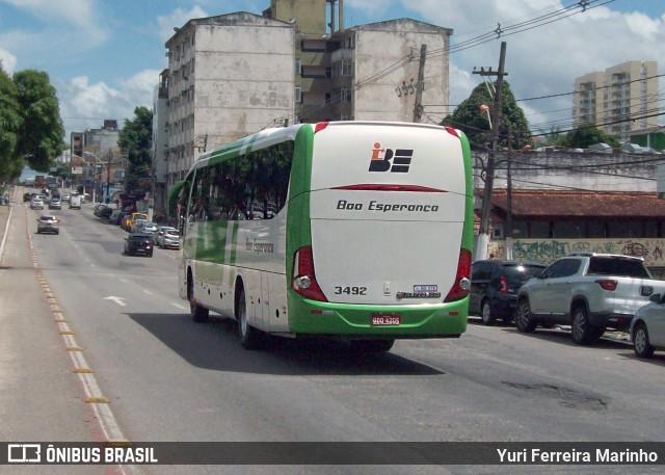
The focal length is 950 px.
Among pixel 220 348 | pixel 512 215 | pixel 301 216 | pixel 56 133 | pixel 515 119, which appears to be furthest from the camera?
pixel 515 119

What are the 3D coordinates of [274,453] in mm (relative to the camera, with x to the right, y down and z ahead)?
(-517, 1938, 8523)

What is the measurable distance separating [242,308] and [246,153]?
2.60 metres

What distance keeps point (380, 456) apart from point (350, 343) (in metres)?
8.42

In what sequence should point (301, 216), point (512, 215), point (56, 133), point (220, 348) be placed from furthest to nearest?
point (512, 215) → point (56, 133) → point (220, 348) → point (301, 216)

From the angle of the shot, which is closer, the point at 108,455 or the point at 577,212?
the point at 108,455

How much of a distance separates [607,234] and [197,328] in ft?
123

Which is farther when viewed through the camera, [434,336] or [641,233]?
[641,233]

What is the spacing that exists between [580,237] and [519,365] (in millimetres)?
38056

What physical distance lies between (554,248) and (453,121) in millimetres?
23993

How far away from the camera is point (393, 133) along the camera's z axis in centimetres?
1327

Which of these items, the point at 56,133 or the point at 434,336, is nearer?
the point at 434,336

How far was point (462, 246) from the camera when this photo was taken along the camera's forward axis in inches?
537

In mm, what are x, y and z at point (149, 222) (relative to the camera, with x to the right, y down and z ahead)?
(-14264, -1131, 73938)

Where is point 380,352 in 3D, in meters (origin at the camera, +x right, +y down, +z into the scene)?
(0.81, 1.93, 15.93)

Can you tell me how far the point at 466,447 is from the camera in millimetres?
8906

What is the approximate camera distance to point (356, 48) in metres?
79.0

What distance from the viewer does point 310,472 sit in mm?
7879

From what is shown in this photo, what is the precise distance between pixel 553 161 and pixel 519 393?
44.8 meters

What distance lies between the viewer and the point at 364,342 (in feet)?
54.6

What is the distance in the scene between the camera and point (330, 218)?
42.9ft

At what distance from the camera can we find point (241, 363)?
46.7 feet

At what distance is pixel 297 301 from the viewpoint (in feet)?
42.8
